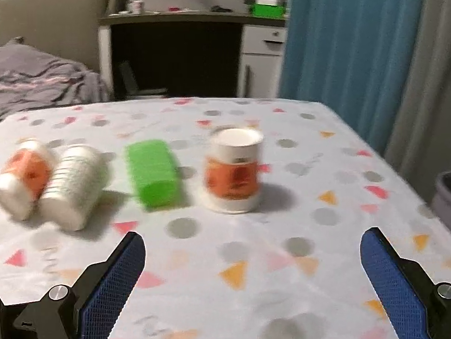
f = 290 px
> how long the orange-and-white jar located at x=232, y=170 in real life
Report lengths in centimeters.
I make the orange-and-white jar located at x=232, y=170 about 9.4 centimeters.
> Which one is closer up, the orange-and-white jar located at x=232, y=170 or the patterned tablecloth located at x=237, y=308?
The patterned tablecloth, I think.
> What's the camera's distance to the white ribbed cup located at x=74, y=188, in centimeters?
Approximately 23.9 centimeters.
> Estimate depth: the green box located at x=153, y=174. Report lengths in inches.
Its depth is about 11.8 inches.
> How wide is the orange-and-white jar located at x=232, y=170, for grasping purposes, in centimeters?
About 5.9 centimeters.
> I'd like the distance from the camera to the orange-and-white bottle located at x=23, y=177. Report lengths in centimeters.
It's about 23.6 centimeters away.
